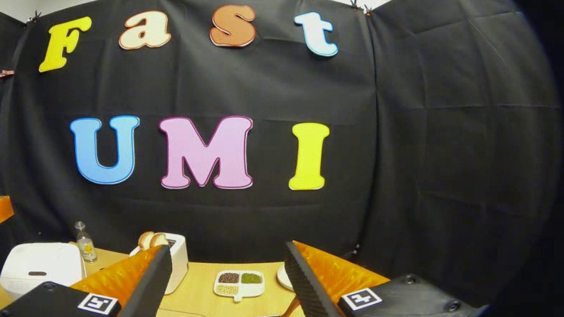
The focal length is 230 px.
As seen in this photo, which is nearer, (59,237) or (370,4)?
(59,237)

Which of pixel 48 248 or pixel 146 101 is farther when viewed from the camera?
pixel 146 101

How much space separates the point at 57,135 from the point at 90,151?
0.610 feet

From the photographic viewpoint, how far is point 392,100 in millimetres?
938

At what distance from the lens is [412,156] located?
0.85m

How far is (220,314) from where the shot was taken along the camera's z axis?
464mm

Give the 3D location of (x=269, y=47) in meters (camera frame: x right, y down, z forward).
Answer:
(-0.030, -0.528, 0.863)

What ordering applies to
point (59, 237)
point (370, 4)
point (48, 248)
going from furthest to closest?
1. point (370, 4)
2. point (59, 237)
3. point (48, 248)

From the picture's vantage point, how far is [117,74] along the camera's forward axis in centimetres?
70.0

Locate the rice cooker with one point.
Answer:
[43,268]

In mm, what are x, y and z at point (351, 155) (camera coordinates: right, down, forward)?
(313, -12, 979)

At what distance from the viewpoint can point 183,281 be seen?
1.951ft

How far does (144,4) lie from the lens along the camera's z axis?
69.7 cm

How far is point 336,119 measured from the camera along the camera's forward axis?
954 mm

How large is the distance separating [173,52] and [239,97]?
358 mm

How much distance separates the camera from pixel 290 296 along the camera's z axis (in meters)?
0.57

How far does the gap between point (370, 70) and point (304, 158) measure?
0.62 metres

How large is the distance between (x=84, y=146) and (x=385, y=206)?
1.33 m

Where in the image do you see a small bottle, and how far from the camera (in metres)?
(85, 243), 0.530 metres
